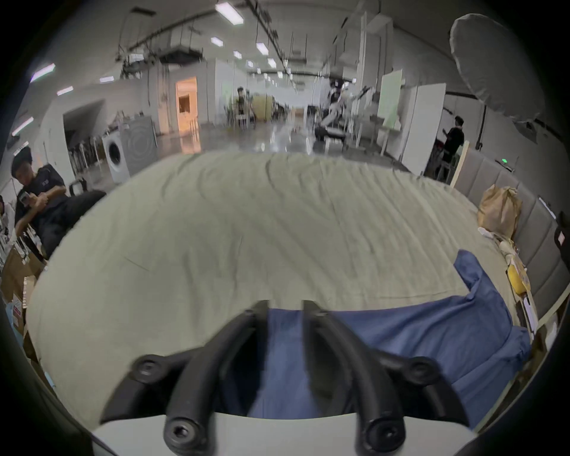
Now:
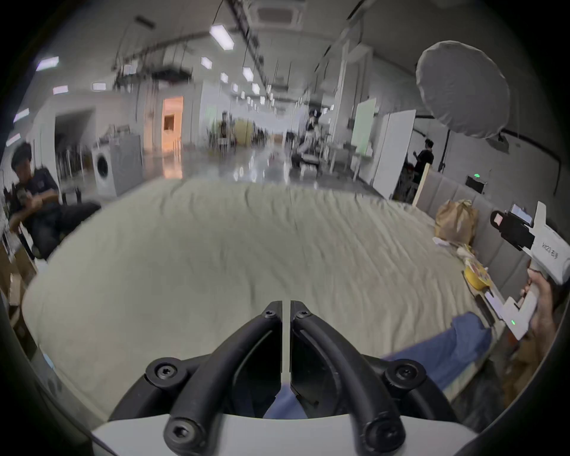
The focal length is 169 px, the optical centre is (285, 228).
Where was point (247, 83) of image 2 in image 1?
[262, 58]
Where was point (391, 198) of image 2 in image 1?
[424, 176]
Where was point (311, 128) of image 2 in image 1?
[334, 100]
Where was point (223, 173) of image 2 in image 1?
[243, 148]
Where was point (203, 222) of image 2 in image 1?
[212, 202]
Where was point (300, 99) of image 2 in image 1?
[319, 72]
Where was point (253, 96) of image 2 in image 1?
[269, 71]
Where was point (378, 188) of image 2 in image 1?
[408, 164]
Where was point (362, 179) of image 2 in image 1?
[391, 155]
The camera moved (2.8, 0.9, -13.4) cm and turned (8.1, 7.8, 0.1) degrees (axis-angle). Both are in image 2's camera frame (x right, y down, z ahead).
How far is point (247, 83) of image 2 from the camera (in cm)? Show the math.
In image 1: (262, 58)
Lens distortion: too large to triangulate
Depth by eye ≈ 514.2 cm
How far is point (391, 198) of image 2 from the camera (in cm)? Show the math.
In image 1: (424, 176)
Lens distortion: too large to triangulate
Depth by eye ≈ 257.3 cm
